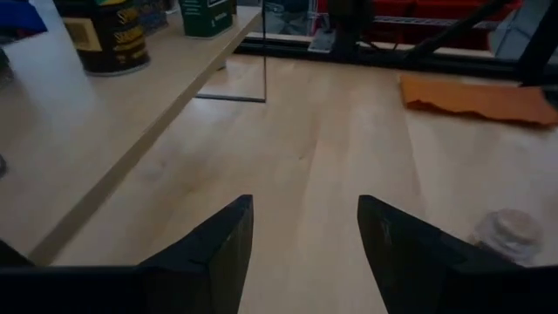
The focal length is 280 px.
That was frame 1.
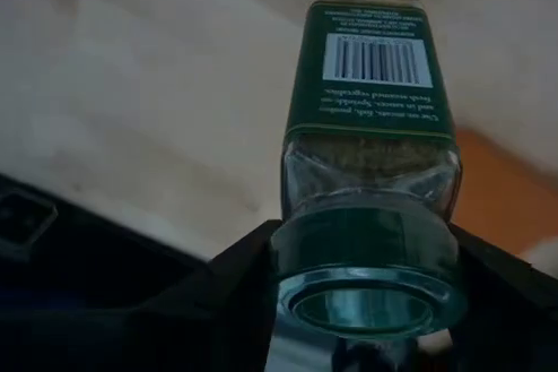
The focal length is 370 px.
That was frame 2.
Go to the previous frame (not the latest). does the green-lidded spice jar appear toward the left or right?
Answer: Left.
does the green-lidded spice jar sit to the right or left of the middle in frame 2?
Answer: Right.
